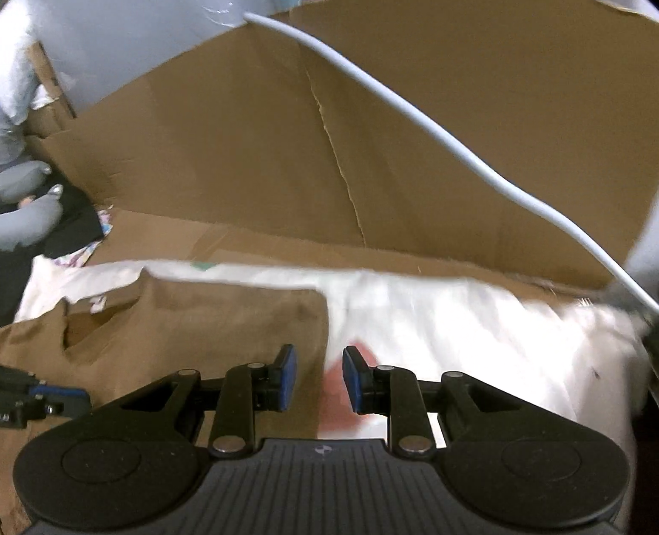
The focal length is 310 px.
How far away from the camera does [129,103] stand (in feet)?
0.976

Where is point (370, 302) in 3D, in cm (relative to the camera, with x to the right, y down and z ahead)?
(3.1, 2.6, 23.5)

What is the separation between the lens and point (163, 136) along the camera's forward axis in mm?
318

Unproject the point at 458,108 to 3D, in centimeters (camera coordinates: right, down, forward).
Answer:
(7.4, -9.2, 15.4)

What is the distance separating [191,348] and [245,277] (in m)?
0.086

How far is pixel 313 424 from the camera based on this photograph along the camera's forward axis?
0.179 m

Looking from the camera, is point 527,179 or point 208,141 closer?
point 527,179

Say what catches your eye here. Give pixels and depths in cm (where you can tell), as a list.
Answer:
- white cable [413, 117]
- sheet [456, 321]: 19.9 cm

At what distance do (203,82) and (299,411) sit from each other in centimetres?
27.9

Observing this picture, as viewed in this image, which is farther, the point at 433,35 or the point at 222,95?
the point at 222,95

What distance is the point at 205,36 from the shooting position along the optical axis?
0.250m

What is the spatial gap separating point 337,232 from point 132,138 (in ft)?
1.048

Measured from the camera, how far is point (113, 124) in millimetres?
345

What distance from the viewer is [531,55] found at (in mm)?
107

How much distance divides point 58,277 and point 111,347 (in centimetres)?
27.5

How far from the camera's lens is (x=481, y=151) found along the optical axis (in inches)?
6.57

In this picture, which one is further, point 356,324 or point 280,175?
point 280,175

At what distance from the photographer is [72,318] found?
301 millimetres
